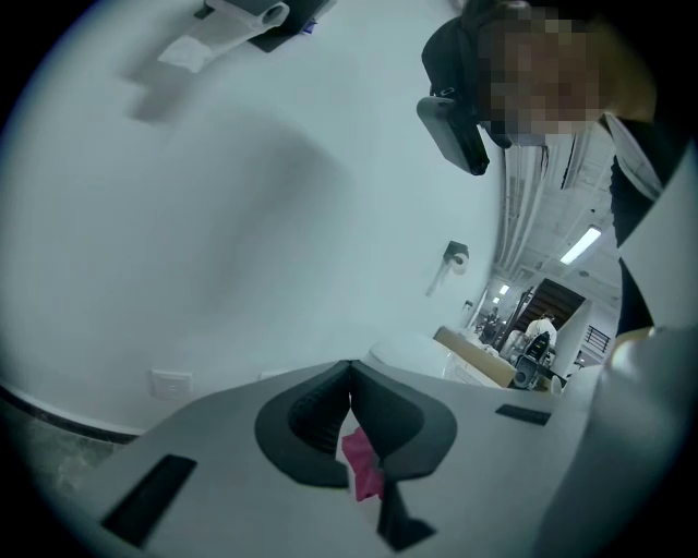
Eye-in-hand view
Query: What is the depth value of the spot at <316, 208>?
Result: 29.8cm.
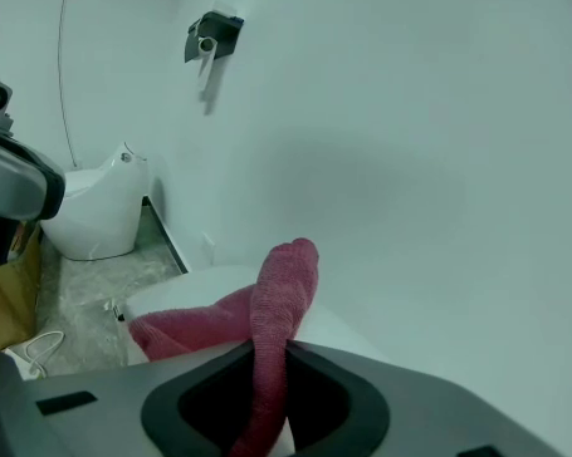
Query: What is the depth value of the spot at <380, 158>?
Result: 26.1cm.
